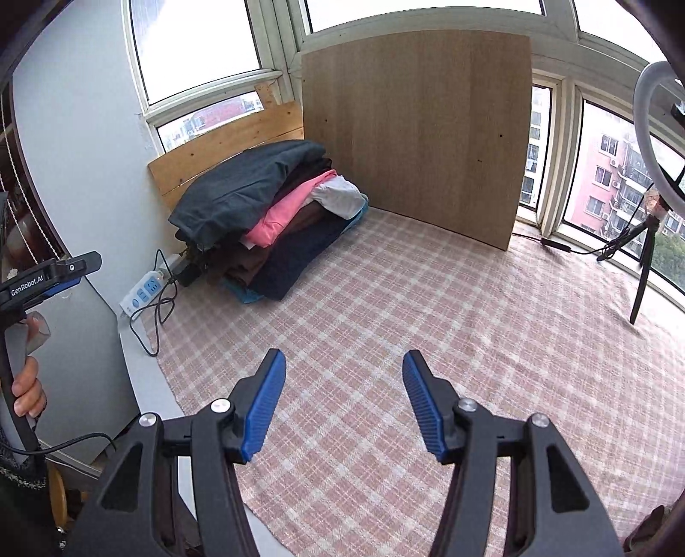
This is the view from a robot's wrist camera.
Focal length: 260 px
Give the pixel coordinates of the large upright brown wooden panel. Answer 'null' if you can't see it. <419, 128>
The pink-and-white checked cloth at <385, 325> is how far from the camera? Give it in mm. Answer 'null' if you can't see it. 389
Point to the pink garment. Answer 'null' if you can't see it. <278, 214>
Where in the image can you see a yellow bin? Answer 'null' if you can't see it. null
